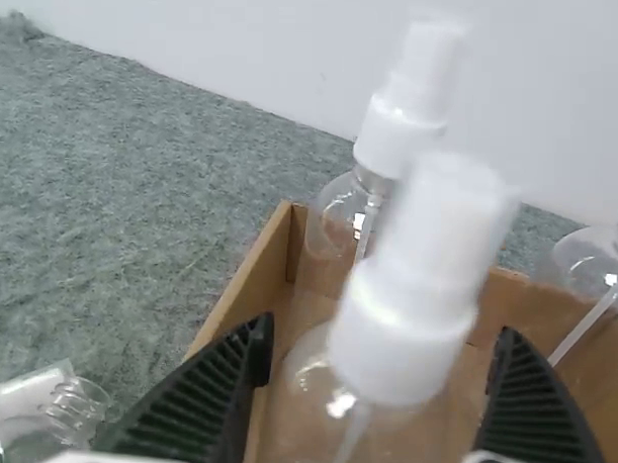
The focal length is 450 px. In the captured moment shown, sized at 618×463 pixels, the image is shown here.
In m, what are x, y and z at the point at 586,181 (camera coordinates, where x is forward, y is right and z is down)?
(0.331, 0.203, -0.037)

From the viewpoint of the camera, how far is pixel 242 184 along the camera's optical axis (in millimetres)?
316

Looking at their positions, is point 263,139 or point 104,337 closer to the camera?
point 104,337

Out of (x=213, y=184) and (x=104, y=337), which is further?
(x=213, y=184)

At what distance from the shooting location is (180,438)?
85 mm

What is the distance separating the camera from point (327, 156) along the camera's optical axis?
1.185 ft

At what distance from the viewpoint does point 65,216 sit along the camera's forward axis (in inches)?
10.37

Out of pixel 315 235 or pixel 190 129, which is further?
pixel 190 129

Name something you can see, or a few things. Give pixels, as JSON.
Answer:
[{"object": "capped bottle", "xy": [414, 295]}]

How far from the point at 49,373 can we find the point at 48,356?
2.6cm

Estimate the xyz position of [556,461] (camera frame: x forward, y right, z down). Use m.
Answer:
(0.078, 0.043, 0.040)

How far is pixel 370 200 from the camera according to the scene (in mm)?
150

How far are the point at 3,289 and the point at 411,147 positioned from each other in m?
0.204

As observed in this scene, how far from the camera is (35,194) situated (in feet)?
0.892

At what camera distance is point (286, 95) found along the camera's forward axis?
37.7 centimetres

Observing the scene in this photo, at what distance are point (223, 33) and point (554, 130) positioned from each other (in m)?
0.259

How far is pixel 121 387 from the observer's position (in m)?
0.200

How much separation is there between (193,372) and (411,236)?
0.055 m
